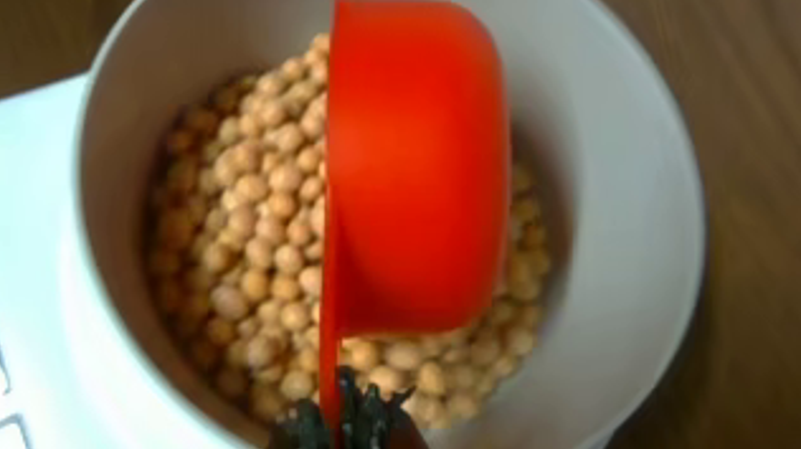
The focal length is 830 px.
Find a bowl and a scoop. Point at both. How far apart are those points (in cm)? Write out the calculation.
Bowl: pixel (231, 13), depth: about 18.1 cm
Scoop: pixel (416, 117), depth: about 12.7 cm
Gap in the image plane: about 4.4 cm
Depth gap = 18.1 - 12.7 = 5.4 cm
Distance = sqrt(gap in the image plane^2 + depth gap^2) = sqrt(4.4^2 + 5.4^2) = 7.0 cm
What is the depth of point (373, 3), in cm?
14.3
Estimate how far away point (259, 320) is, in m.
0.174
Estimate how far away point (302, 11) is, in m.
0.192
